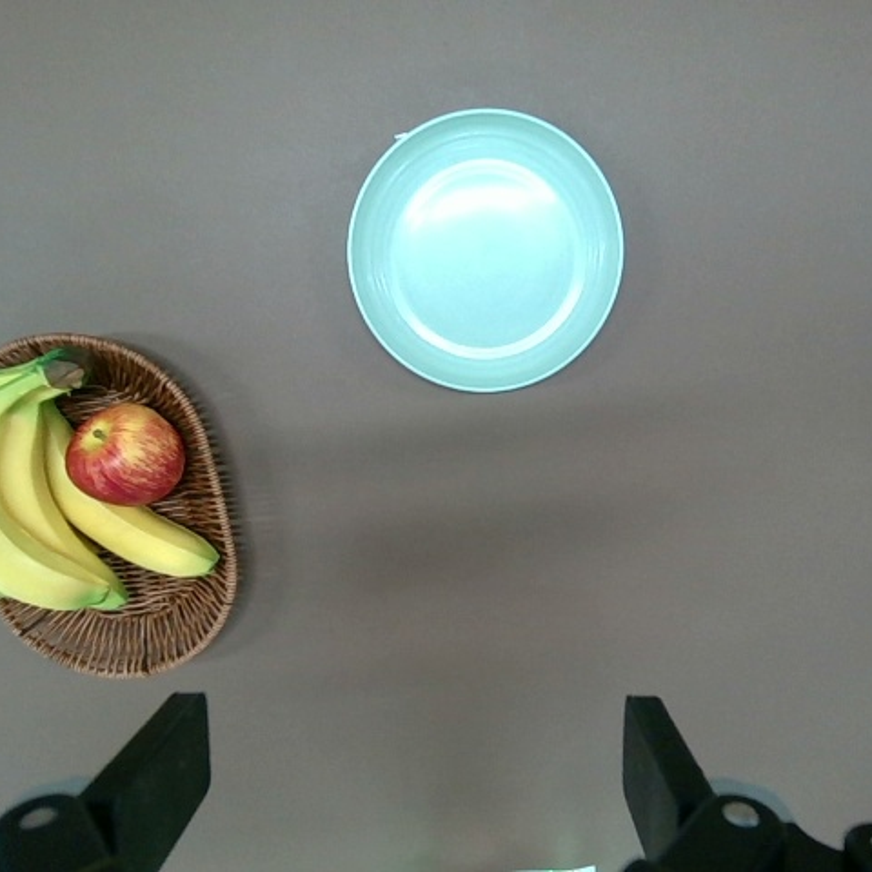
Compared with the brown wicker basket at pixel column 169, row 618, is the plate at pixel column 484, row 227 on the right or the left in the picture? right
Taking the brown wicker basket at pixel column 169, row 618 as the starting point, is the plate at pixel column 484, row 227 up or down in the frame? up
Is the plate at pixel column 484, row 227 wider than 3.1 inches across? yes
